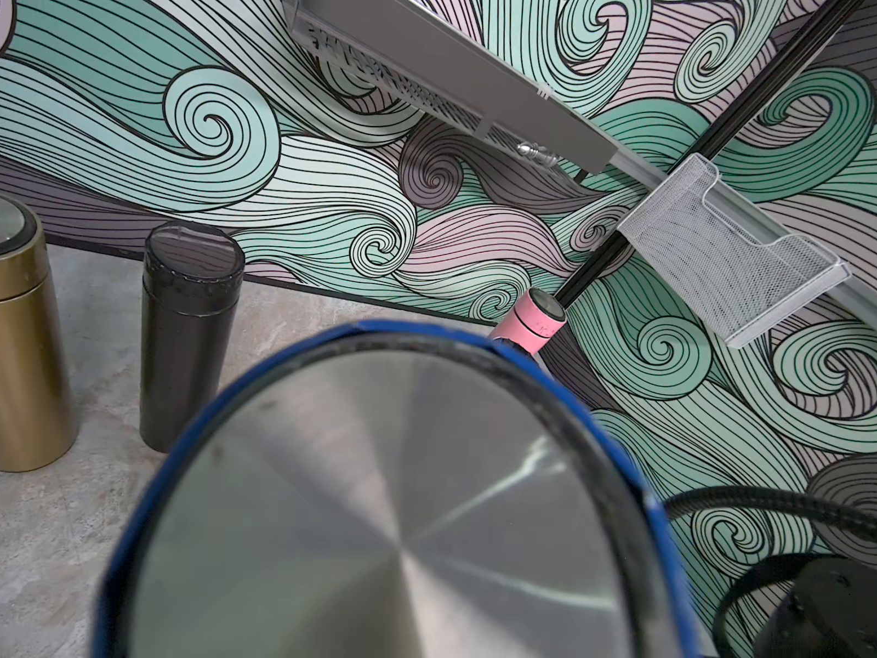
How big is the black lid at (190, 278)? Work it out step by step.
Physical span ≈ 6.5 cm
Edge pixels: (185, 313), (199, 224)
Span in the image = sqrt((199 - 185)^2 + (313 - 224)^2) = 90 px
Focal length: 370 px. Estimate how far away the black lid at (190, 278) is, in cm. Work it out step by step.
Distance from the camera = focal length * physical span / span in the image = 370 * 6.5 / 90 = 26.7 cm
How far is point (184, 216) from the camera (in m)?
0.54
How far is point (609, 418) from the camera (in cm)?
77.6
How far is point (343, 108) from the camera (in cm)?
49.5
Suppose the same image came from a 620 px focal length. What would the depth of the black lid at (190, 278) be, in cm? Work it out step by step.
Distance from the camera = focal length * physical span / span in the image = 620 * 6.5 / 90 = 44.8 cm
